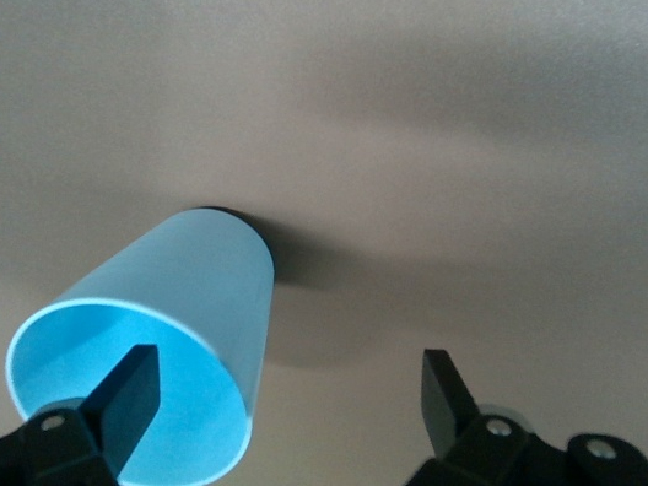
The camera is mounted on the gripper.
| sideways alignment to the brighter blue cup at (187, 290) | left by 2.6 centimeters |
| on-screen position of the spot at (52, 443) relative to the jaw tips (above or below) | below |
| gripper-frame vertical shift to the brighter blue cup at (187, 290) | up by 4.0 centimeters |
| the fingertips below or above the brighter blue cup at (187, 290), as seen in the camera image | below |
